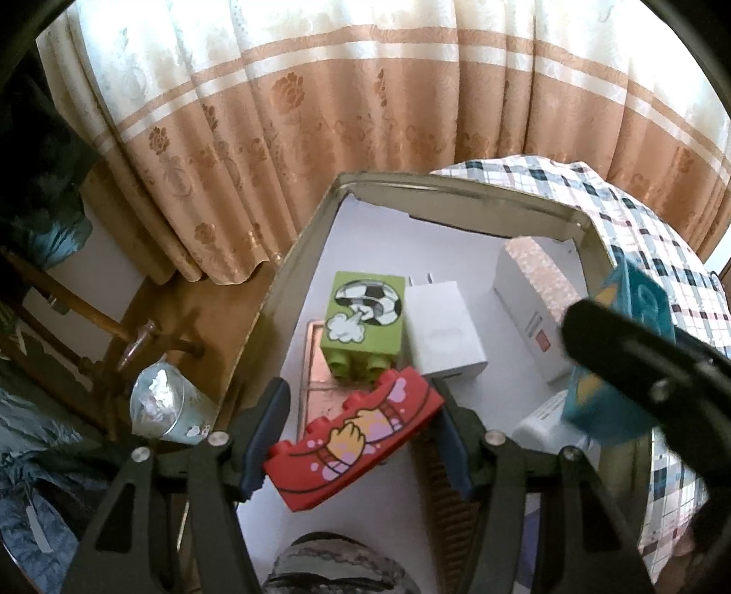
what depth is point (355, 403) at
In centimeters, please. Roughly is fine. Leave out the unit.
Answer:
9
How far is point (320, 289) from point (289, 275)? In centimeters, please. Roughly is fine. Leave out the unit.
Answer:
3
Between point (473, 122) and point (585, 256), which is at greater depth?
Answer:
point (473, 122)
Is point (384, 251) in excess of 10 centimeters from the lens? (yes/no)
Answer:
Yes
Is point (257, 275) in excess of 70 centimeters from the lens? (yes/no)
Answer:
Yes
In three-dimensional space, how far apart are point (355, 403) and point (473, 122)? In centimeters, please. Roughly is fine. Leave out the unit.
Answer:
52
